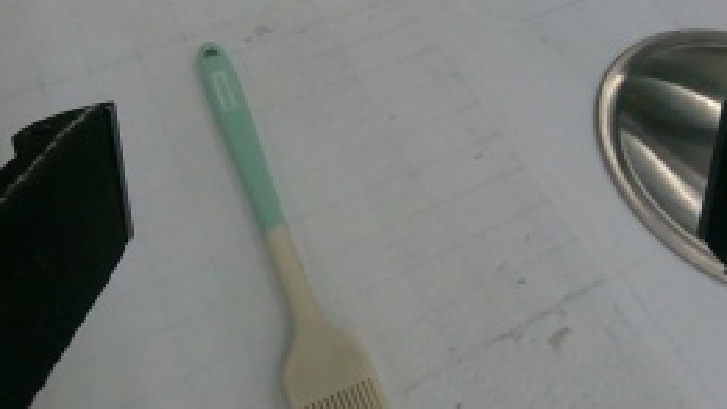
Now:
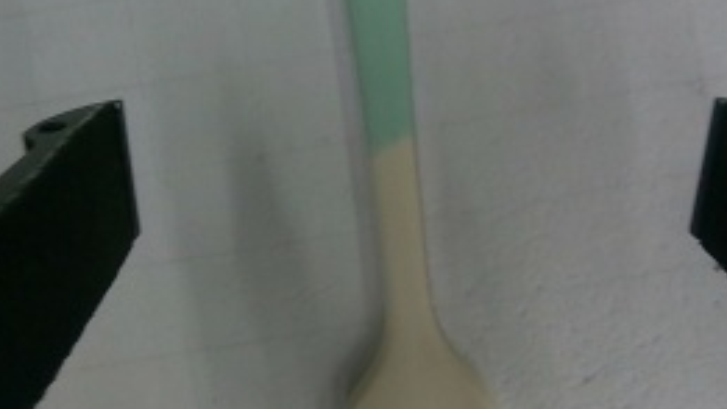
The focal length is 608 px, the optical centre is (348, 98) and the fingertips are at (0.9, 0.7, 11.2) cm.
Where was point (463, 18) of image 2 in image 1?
[297, 170]
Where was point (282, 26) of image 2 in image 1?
[211, 194]
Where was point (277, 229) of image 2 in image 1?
[224, 293]
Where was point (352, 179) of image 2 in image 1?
[259, 255]
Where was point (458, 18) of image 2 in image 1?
[294, 171]
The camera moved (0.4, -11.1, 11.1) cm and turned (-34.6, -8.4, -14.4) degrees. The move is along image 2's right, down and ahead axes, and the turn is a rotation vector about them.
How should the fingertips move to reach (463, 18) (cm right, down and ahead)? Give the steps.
Match in image 1: (297, 170)
Lens distortion: small
Corrected for the turn = (297, 170) rotated by (34.6, 8.4, 14.4) degrees = (421, -225)
Shift in y = -225 - 18 = -243 px
Pixels from centre = -225 - 98 = -323 px
Depth = (focal length × move down - pixels from centre × move ahead) / shift = (608 × (-11.1) - (-323) × 11.1) / (-243) = (-6748.8 - (-3585.3)) / (-243) = -3163.5 / (-243) = 13.0 cm
Right of the camera = (x - centre x) × depth / focal length = (463 - 348) × 13.0 / 608 = 2.5 cm
Down from the camera = (y - centre y) × depth / focal length = (18 - 98) × 13.0 / 608 = -1.7 cm
From the fingertips = (right, down, depth) - fingertips = (2.5, -1.7, 13.0) - (0.9, 0.7, 11.2) = (1.6, -2.4, 1.8) cm
If I closed now, would that point be between the fingertips? no
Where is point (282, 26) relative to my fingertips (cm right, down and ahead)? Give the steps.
Match in image 1: (211, 194)
Lens distortion: small
Corrected for the turn = (211, 194) rotated by (34.6, 8.4, 14.4) degrees = (323, -219)
Shift in y = -219 - 26 = -245 px
Pixels from centre = -219 - 98 = -317 px
Depth = (focal length × move down - pixels from centre × move ahead) / shift = (608 × (-11.1) - (-317) × 11.1) / (-245) = (-6748.8 - (-3518.7)) / (-245) = -3230.1 / (-245) = 13.2 cm
Right of the camera = (x - centre x) × depth / focal length = (282 - 348) × 13.2 / 608 = -1.4 cm
Down from the camera = (y - centre y) × depth / focal length = (26 - 98) × 13.2 / 608 = -1.6 cm
From the fingertips = (right, down, depth) - fingertips = (-1.4, -1.6, 13.2) - (0.9, 0.7, 11.2) = (-2.3, -2.3, 2.0) cm
If I closed now, would that point be between the fingertips? no
